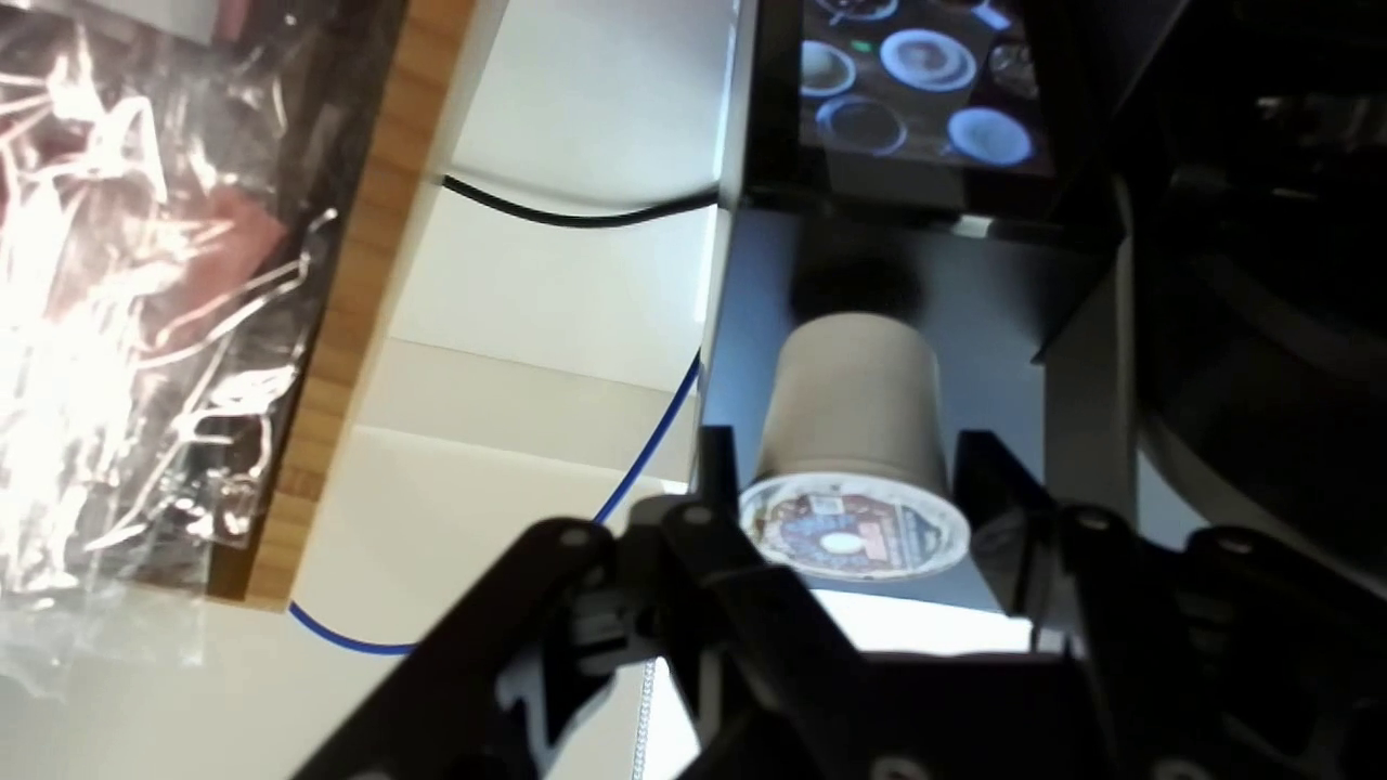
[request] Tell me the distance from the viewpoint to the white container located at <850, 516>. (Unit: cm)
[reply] ~15.6 centimeters
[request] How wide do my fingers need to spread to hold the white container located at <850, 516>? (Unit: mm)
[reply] ~37 millimeters
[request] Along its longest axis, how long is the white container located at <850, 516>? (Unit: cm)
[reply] ~5.7 centimeters
